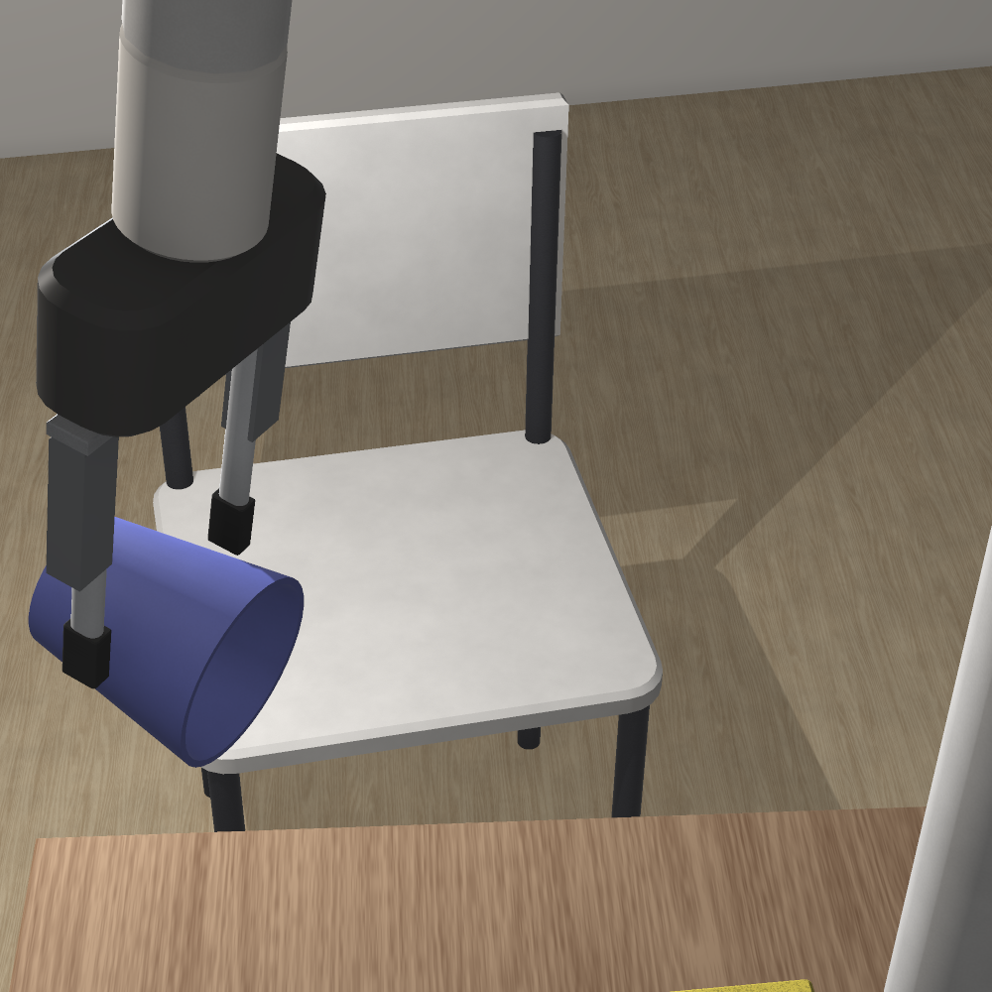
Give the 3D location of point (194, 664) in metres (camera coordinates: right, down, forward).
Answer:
(-0.111, 0.062, 0.696)

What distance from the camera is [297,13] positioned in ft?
11.185

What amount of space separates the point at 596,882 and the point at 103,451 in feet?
1.569

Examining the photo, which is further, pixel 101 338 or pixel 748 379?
pixel 748 379

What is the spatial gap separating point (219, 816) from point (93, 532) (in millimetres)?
1096

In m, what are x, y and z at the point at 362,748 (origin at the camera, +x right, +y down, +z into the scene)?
(-0.118, 0.224, 1.673)

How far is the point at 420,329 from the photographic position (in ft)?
6.227

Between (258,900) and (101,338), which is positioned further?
(258,900)

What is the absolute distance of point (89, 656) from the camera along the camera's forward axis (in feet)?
2.260

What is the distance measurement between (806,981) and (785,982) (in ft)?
0.034

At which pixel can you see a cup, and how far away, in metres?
[181,635], 0.701 metres

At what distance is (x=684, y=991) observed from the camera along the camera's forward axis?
91.9 cm

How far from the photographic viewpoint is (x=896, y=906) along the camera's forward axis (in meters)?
0.995

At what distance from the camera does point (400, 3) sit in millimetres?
3441

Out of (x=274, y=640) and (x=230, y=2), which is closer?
(x=230, y=2)

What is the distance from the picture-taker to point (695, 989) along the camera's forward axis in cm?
92.2

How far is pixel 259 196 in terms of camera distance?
60.0 centimetres

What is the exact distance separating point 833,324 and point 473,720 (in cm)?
154.4
